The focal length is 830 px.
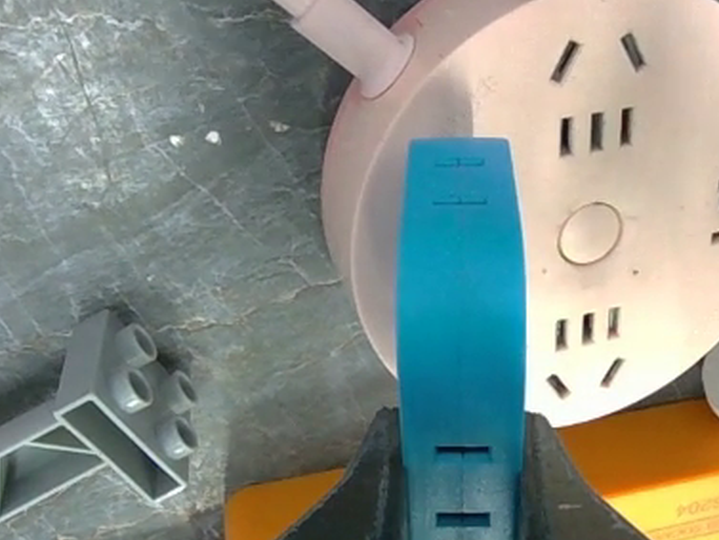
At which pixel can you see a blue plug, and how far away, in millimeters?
[462, 323], 100 millimeters

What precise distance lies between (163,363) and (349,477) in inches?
4.24

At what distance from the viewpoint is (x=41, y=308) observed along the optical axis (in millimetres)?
192

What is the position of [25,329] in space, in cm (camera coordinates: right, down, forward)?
(-7.3, 1.4, 19.5)

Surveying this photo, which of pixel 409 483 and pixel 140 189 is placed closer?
pixel 409 483

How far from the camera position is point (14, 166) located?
0.176m

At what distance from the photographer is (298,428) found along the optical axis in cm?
22.0

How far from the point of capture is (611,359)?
17.9cm

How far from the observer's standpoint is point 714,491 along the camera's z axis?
8.34 inches

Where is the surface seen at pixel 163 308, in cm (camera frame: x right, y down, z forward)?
(-4.4, 0.9, 19.7)

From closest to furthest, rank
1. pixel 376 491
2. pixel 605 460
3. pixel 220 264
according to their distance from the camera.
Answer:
pixel 376 491 < pixel 220 264 < pixel 605 460

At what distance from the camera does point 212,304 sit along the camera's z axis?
0.650 ft

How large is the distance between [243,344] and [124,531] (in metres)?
0.068

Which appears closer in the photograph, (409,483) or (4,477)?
(409,483)

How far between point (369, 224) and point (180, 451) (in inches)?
2.70

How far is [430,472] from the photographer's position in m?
0.108

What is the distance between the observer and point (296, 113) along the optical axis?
7.01 inches
